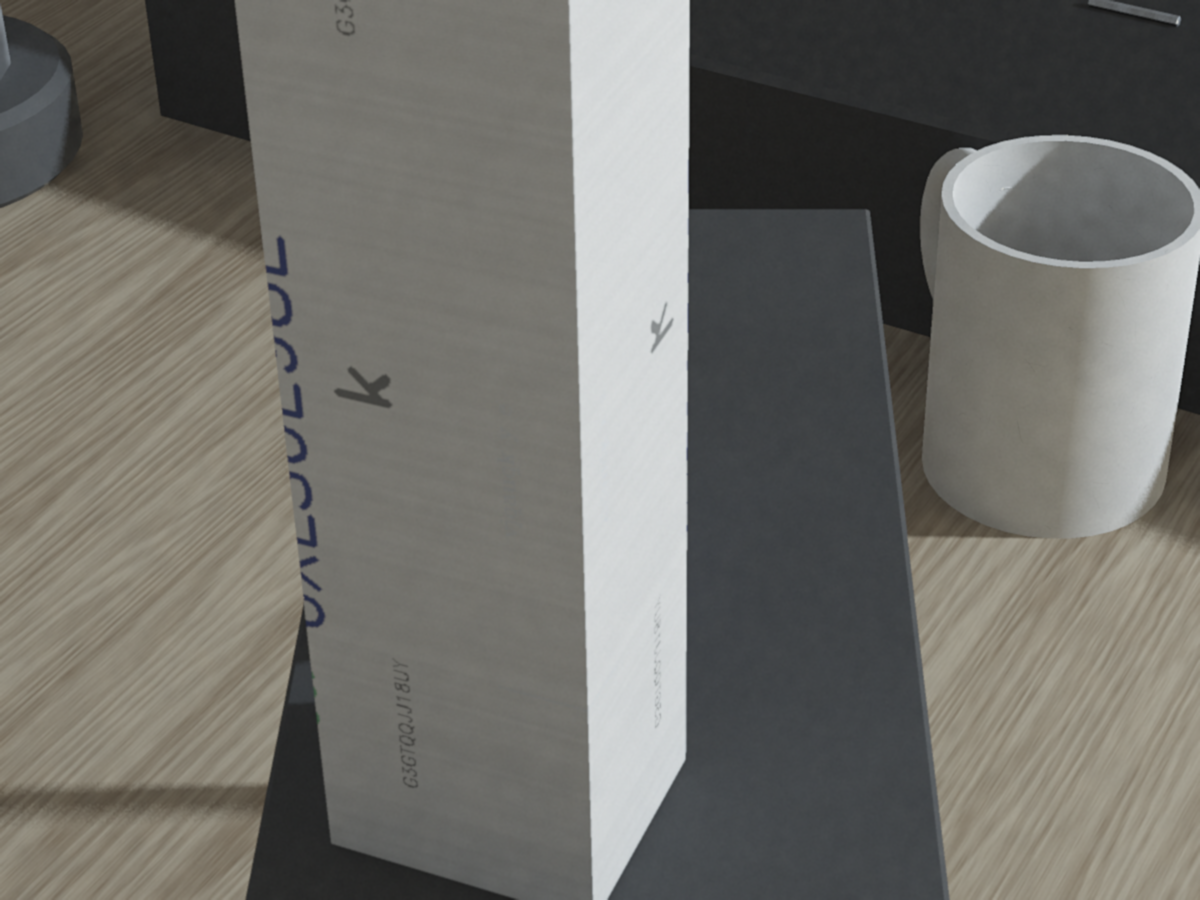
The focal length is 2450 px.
Does the gap between the lens and the spot at (182, 465) exceed 0.3 metres? Return a boolean.

true

Is the gap between the camera and the mug located at (1056, 336) smaller than 0.4 metres? Return a boolean.

false

please estimate depth for the spot at (245, 678)

about 0.656 metres

Depth estimate for the spot at (557, 59), please.

about 0.288 metres

Let me know the depth of the spot at (428, 526).

about 0.340 metres

Ranking the spot at (533, 398) and the spot at (242, 148) by distance from the camera, which comes out farther?

the spot at (242, 148)

How far does the spot at (644, 123) lie from the point of view of this shot?

about 0.316 metres

